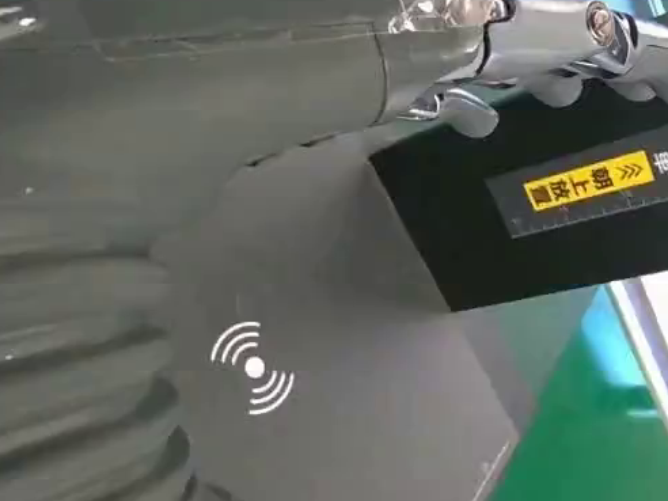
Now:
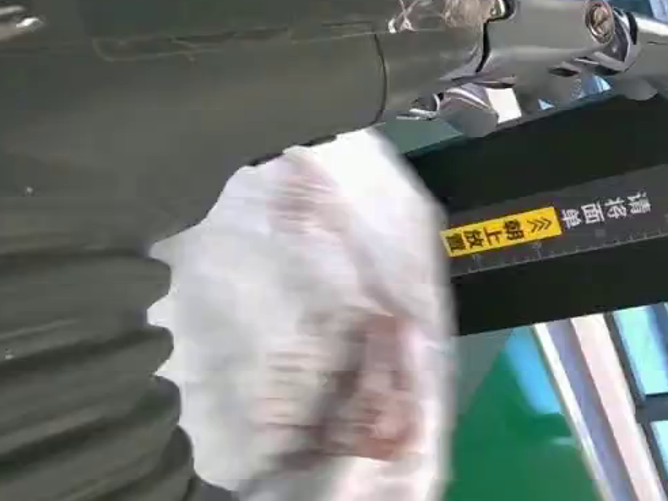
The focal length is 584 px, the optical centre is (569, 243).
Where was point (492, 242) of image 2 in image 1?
[579, 192]
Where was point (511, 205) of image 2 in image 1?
[595, 153]
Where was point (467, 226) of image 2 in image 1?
[552, 176]
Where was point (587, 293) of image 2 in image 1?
out of view
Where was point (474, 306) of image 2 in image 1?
[560, 263]
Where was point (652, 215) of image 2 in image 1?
out of view
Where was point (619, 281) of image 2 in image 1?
out of view
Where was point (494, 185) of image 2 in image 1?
[579, 131]
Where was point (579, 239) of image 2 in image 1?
out of view
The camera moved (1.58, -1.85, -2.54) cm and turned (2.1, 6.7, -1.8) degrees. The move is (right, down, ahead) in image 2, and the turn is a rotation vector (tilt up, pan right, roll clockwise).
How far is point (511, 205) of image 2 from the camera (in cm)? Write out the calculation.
Same point in image 1: (595, 153)
Lens distortion: small
Corrected for the turn = (595, 153) rotated by (-2.1, -6.7, 1.8) degrees = (529, 174)
Shift in y = 174 − 205 = -31 px
Pixels from centre = 174 − 243 = -69 px
Depth = (focal length × move down − pixels from centre × move ahead) / shift = (584 × (-1.85) − (-69) × (-2.54)) / (-31) = (-1080.4 − 175.26) / (-31) = -1255.66 / (-31) = 40.5 cm
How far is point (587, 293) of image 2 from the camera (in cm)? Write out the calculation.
Same point in image 1: out of view, so can't triangulate
Estimated depth ≈ 41.9 cm
